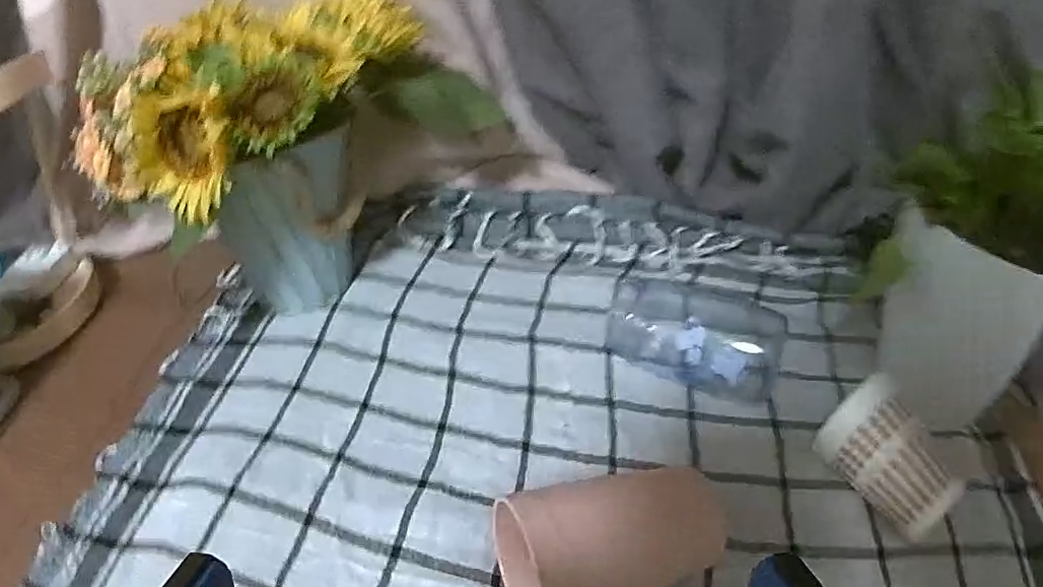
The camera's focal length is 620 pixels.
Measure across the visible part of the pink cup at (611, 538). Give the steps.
Physical span ≈ 11.8 cm
Opposite edges: (501, 573), (720, 504)
Span in pixels = √((720 − 501)² + (573 − 504)²) = 230 px
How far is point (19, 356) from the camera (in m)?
0.49
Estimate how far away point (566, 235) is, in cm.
55.7
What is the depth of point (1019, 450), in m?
0.35
